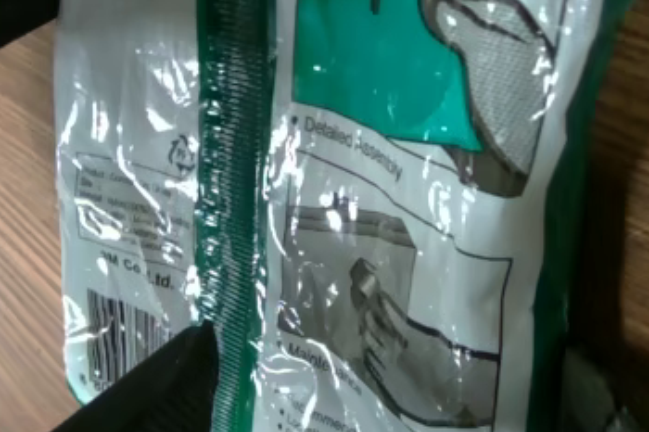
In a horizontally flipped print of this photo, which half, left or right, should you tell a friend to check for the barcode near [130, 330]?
right
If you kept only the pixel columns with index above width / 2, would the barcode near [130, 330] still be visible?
no
